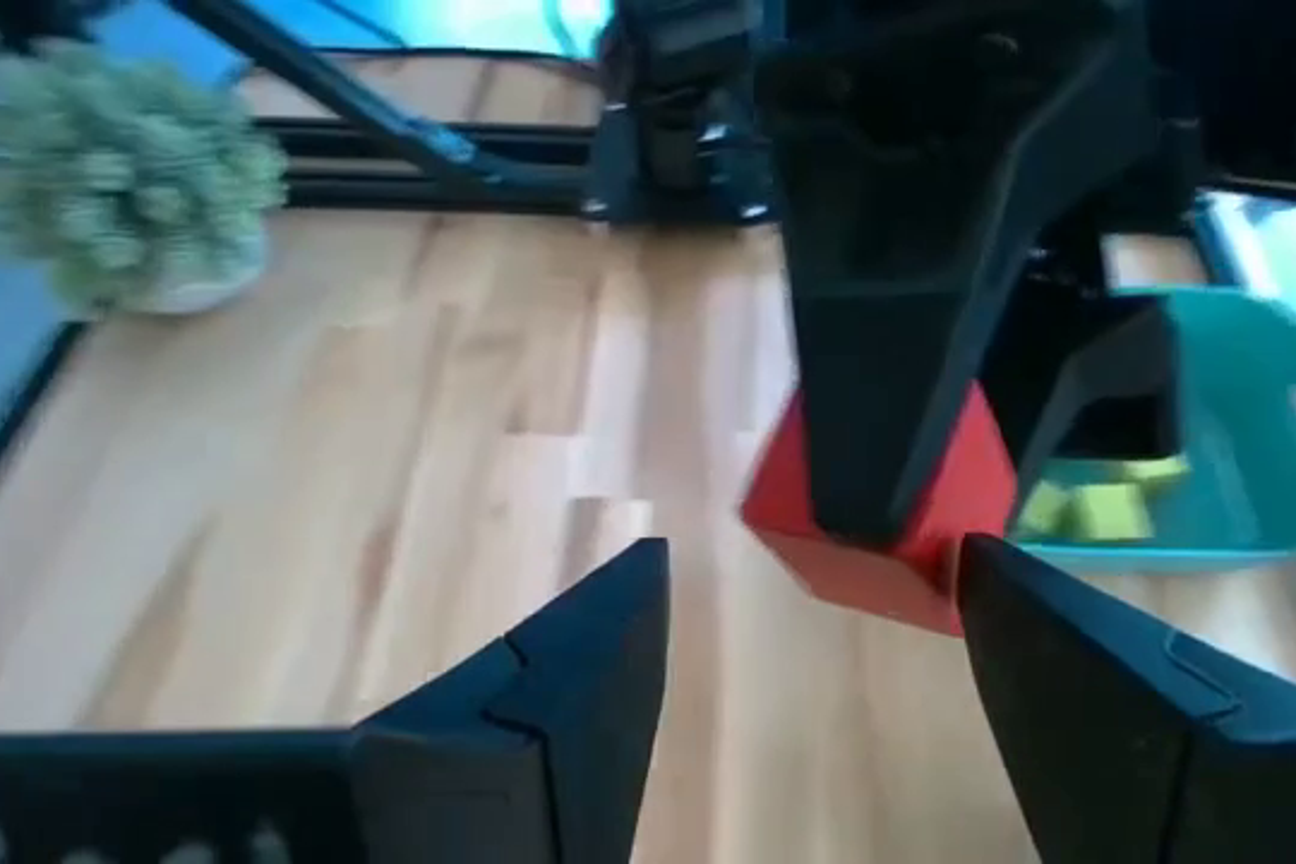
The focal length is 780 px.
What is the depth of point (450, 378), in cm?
47.8
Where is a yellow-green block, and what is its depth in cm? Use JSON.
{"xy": [1110, 502], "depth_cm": 40.1}
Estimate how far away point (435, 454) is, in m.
0.448
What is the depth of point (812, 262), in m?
0.127
